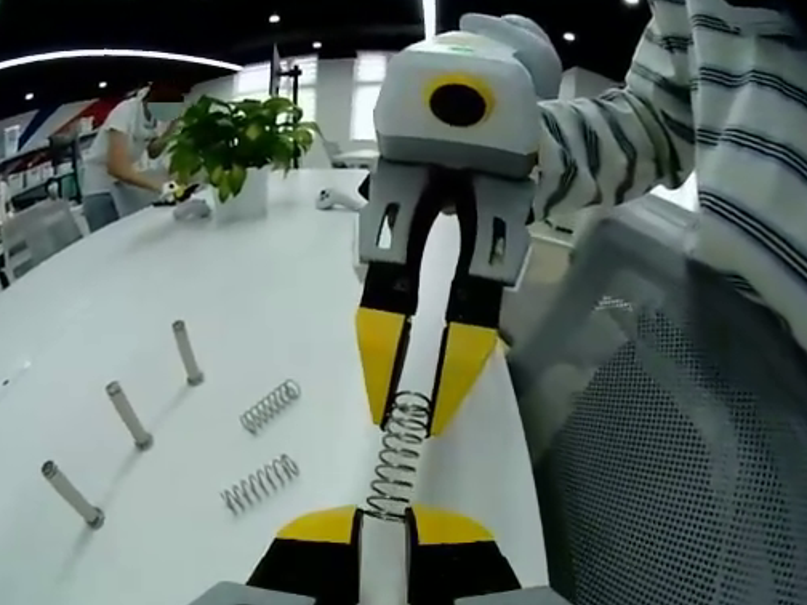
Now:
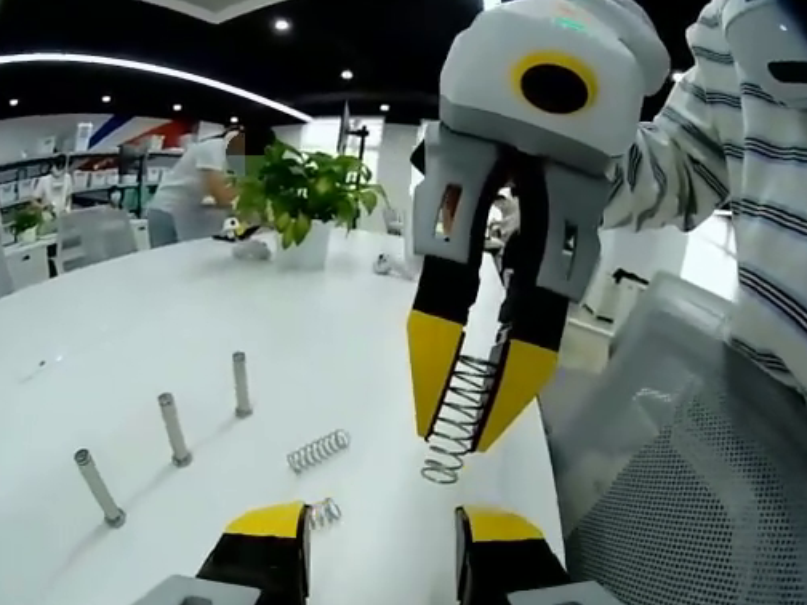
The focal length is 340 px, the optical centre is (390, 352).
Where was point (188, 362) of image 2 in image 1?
[137, 340]
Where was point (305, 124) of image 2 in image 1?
[235, 73]
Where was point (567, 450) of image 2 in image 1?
[531, 365]
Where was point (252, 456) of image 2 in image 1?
[207, 424]
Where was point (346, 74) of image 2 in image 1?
[274, 18]
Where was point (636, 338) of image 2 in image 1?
[593, 251]
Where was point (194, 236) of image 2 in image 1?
[134, 208]
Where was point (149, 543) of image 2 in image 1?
[128, 535]
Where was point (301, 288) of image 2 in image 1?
[243, 239]
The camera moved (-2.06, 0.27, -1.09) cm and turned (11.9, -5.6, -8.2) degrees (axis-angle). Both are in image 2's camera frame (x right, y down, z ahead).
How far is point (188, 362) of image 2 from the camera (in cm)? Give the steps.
Same point in image 1: (137, 340)
Lens distortion: too large to triangulate
Depth by eye ≈ 34.2 cm
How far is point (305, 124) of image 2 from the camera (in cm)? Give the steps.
Same point in image 1: (235, 73)
Lens distortion: too large to triangulate
Depth by eye ≈ 490.5 cm
